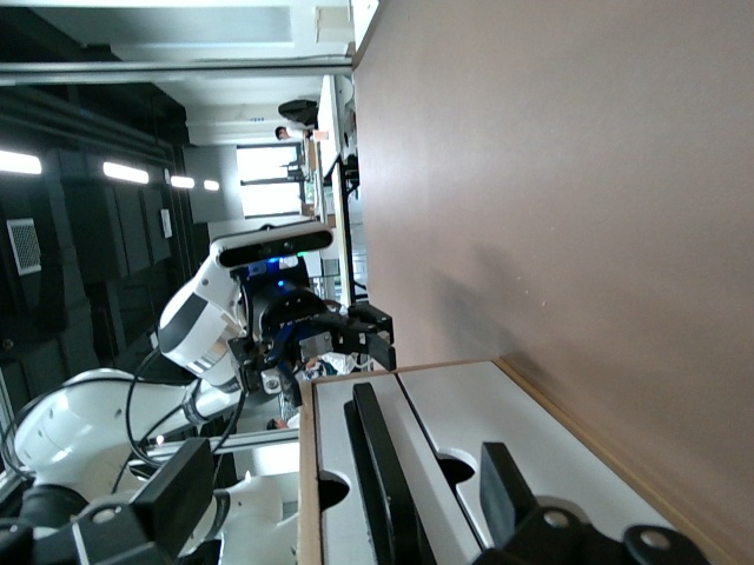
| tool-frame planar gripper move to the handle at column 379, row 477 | right by 11 mm, then down by 48 mm |
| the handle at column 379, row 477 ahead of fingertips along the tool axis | 66 mm |
